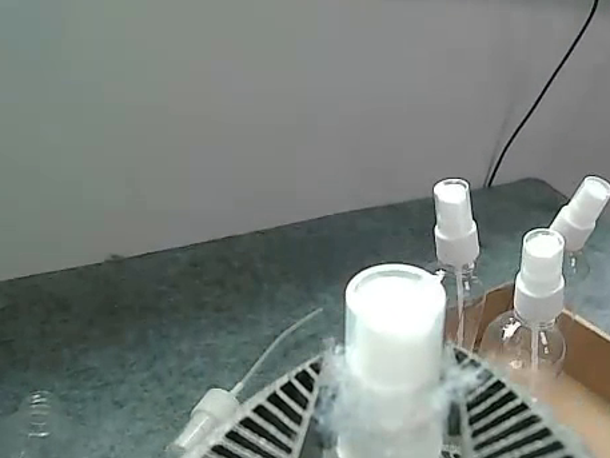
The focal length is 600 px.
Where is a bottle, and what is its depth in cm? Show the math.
Pixel: (457, 241)
Edges: (438, 267), (475, 262)
Span in the image = √((475 - 438)² + (267 - 262)²) = 37 px
Actual span ≈ 2.0 cm
Distance = focal length · actual span / span in the image = 600 · 2.0 / 37 = 32.4 cm
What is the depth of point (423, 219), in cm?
61.3
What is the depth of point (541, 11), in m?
0.626
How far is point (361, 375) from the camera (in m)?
0.115
